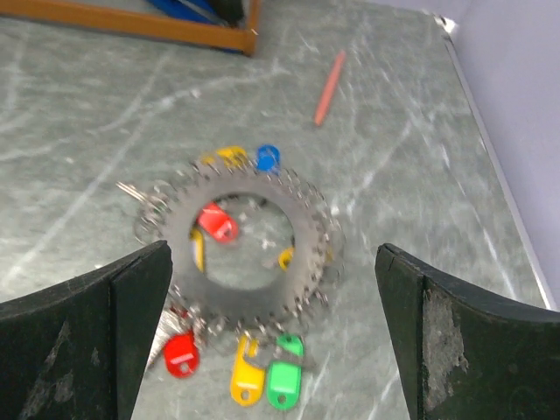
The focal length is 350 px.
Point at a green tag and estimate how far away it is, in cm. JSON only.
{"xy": [284, 375], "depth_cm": 24.0}
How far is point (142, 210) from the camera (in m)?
0.290
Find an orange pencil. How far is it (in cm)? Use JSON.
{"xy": [331, 83], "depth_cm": 40.5}
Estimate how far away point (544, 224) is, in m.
0.373
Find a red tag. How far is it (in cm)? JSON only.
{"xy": [181, 356], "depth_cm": 23.7}
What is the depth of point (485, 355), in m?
0.070
